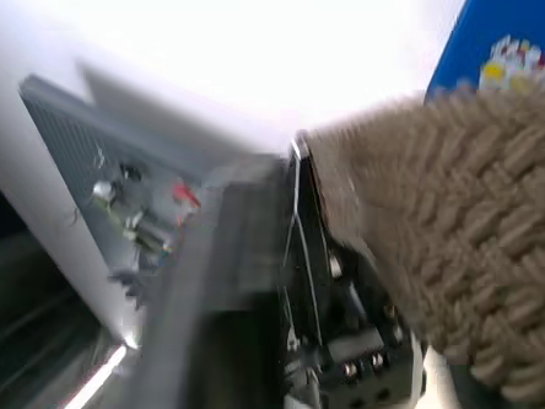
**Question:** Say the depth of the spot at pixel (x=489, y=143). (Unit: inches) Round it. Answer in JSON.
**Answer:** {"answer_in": 2}

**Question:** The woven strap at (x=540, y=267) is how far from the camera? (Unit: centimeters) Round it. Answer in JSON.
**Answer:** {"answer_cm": 4}

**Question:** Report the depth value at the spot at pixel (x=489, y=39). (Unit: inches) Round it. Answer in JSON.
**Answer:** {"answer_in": 21}

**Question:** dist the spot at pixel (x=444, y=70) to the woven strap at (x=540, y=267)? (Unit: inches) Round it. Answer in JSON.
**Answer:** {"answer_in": 24}

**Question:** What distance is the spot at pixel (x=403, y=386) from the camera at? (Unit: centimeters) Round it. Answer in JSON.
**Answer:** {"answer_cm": 17}

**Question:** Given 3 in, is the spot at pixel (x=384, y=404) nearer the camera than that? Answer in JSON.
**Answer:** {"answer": false}

